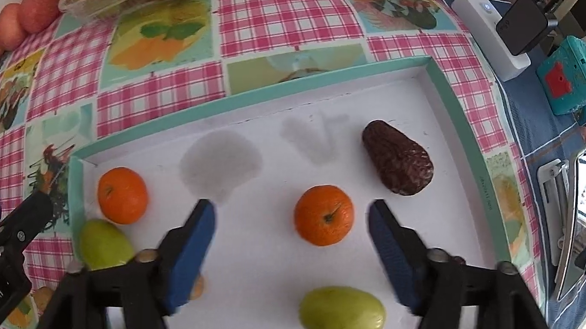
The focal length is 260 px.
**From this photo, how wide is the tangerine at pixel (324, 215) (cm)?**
About 3.6 cm

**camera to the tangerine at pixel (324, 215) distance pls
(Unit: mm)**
About 138 mm

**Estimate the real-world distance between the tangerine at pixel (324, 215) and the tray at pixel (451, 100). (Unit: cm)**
About 12.6 cm

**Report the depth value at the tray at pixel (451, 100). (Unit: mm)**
About 168 mm

